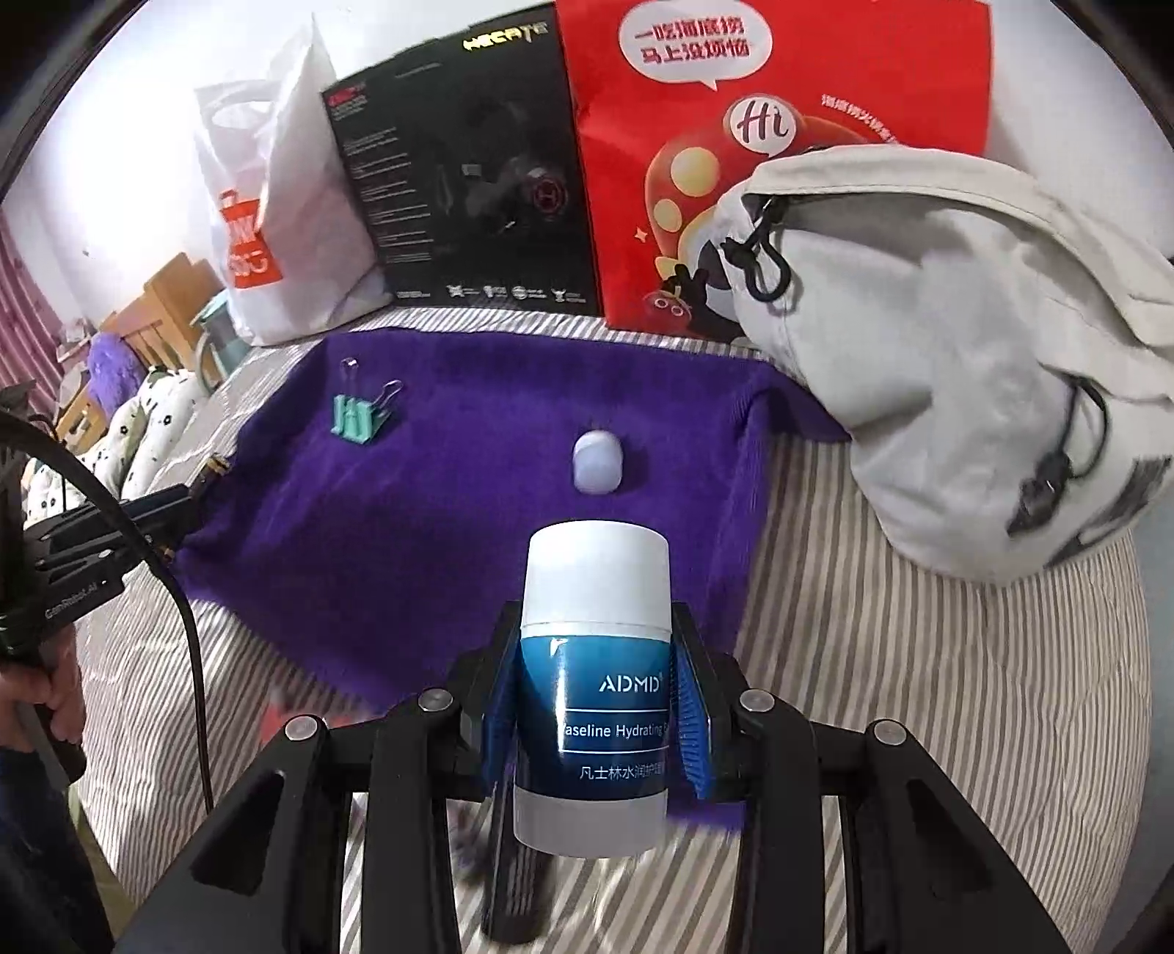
In this photo, with respect to the purple towel at x=376, y=561, does the small white cap at x=596, y=574 appear left or right?
(1) right (2) left
Answer: 1
From what you can see, is the small white cap at x=596, y=574 narrow enough to fit between fingers opened to 7 cm?
(1) No (2) Yes
Answer: 2
The purple towel at x=376, y=561 stays put; to reach it, must the small white cap at x=596, y=574 move farther from the camera or closer to it?
(1) farther (2) closer
Answer: 1
